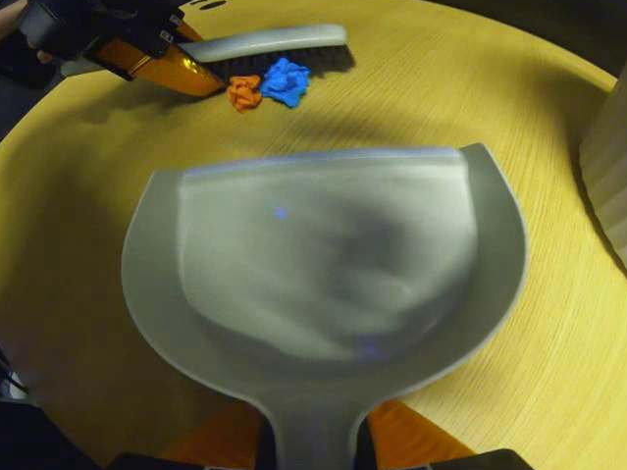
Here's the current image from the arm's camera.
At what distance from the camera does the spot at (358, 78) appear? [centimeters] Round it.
24cm
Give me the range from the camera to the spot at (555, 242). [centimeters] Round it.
15cm
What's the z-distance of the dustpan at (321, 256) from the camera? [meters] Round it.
0.16m
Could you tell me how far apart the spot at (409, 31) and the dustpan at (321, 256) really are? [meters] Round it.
0.32m
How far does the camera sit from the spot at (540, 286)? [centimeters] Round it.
14cm
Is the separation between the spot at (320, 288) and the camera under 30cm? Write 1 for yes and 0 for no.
1
